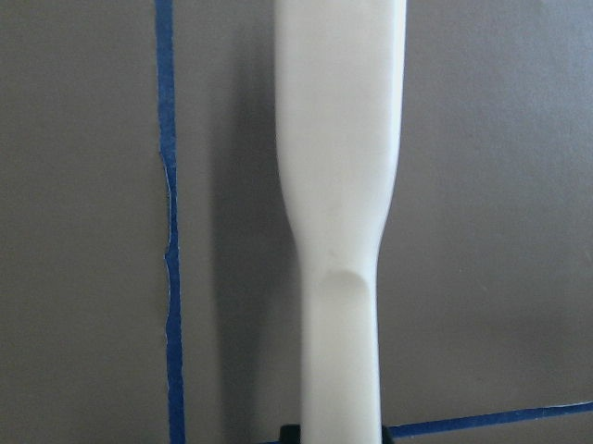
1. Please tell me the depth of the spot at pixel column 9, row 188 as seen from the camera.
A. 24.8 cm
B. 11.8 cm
A.
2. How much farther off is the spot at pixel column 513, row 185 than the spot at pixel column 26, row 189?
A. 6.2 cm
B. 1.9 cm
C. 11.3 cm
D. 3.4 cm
A.
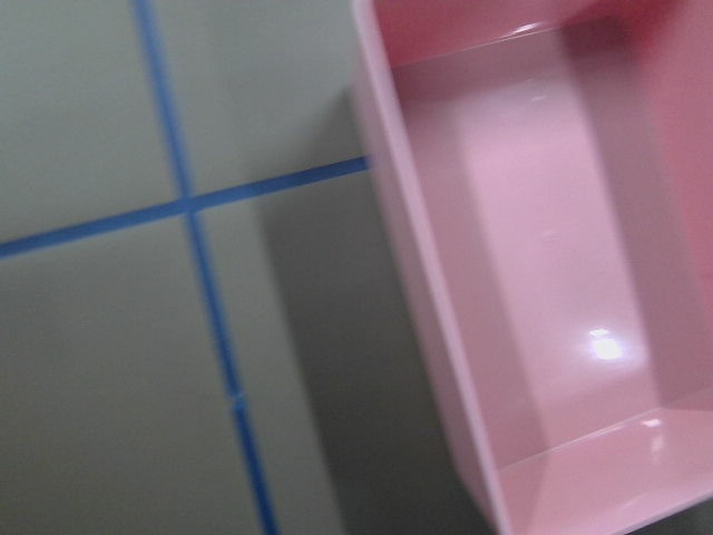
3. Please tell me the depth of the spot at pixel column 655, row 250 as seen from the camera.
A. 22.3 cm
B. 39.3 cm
B.
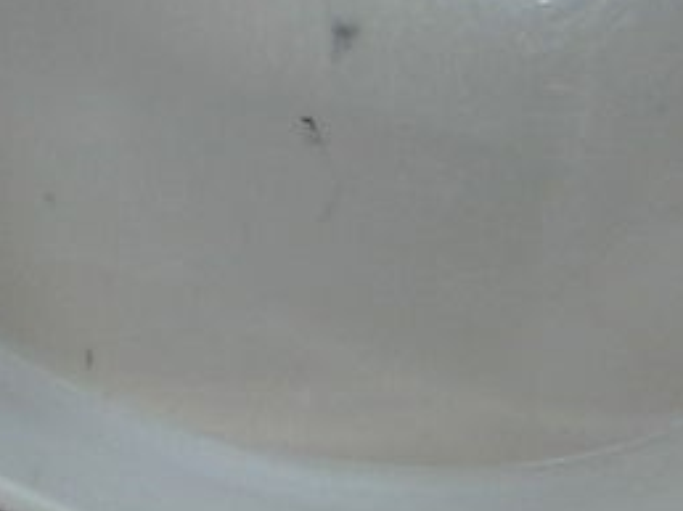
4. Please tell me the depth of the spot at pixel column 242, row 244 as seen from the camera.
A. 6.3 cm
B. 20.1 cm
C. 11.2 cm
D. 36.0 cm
B.
